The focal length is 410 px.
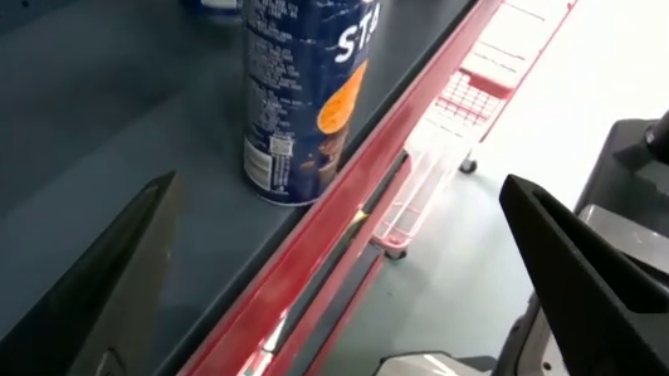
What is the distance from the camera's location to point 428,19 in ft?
1.445

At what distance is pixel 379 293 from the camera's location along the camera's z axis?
4.157ft

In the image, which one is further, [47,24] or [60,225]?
[47,24]

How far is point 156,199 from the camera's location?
10.8 centimetres

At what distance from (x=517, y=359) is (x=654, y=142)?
348 millimetres

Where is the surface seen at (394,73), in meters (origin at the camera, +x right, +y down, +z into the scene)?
(0.053, -0.102, 0.377)

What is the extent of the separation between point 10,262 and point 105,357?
207 mm

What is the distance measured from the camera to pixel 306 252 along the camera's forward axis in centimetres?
27.1

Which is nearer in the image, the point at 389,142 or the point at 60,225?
the point at 60,225

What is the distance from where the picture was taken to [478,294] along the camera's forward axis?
1.341 m

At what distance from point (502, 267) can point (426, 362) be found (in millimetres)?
586

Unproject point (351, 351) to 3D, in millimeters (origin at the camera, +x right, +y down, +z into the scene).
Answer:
(48, 460, 1148)

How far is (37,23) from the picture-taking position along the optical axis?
34.9 centimetres

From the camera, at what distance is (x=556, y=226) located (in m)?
0.108

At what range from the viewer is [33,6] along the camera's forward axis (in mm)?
345

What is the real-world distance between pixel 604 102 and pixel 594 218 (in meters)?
1.813

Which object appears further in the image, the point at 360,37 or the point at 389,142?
the point at 389,142

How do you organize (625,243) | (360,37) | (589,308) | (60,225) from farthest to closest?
1. (625,243)
2. (60,225)
3. (360,37)
4. (589,308)

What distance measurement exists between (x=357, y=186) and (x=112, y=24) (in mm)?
263

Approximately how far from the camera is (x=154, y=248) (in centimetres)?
10.1

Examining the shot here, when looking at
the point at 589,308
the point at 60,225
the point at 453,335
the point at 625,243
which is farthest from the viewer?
the point at 453,335

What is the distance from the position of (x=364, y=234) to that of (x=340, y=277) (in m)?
0.103

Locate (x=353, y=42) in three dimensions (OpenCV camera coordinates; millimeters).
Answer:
(9, -67, 194)
